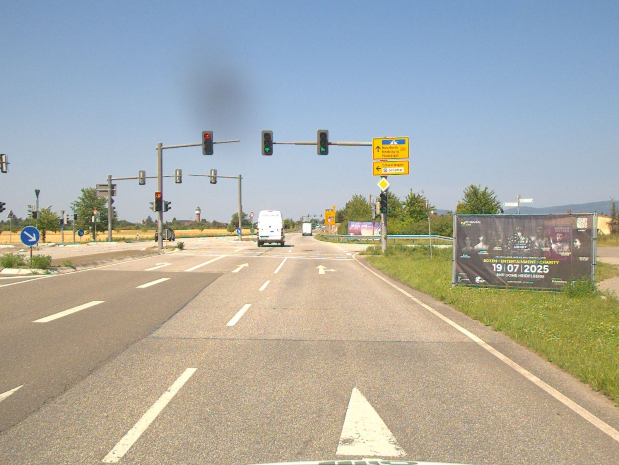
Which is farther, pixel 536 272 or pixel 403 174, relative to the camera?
pixel 403 174

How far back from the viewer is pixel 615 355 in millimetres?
7112

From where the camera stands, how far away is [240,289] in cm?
1594

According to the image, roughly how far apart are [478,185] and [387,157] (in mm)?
35502

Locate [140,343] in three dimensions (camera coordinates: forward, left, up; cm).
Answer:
(852, 227, -142)

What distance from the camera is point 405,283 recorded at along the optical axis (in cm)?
1823

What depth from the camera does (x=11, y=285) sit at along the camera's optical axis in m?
16.1

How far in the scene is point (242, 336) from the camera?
8.96 metres

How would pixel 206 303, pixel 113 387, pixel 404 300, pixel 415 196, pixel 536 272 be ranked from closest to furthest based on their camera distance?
1. pixel 113 387
2. pixel 206 303
3. pixel 404 300
4. pixel 536 272
5. pixel 415 196

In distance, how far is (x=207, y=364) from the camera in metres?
7.19

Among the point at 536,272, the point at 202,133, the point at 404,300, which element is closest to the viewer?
the point at 404,300

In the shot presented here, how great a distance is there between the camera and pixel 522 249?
15438mm

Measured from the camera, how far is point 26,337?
28.9 feet

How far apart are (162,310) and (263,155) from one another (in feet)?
83.8

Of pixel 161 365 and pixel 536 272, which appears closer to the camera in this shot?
pixel 161 365

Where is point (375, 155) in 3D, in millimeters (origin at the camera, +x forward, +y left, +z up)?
(35781, -3775, 4193)

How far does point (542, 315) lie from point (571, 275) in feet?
14.3

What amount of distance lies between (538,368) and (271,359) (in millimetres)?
3095

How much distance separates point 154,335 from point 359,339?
2961 mm

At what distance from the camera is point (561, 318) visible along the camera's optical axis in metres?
10.4

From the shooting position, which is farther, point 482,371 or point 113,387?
point 482,371

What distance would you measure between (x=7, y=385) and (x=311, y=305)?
736 centimetres

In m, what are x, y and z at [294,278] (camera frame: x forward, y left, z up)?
(19.73, 0.46, -1.38)
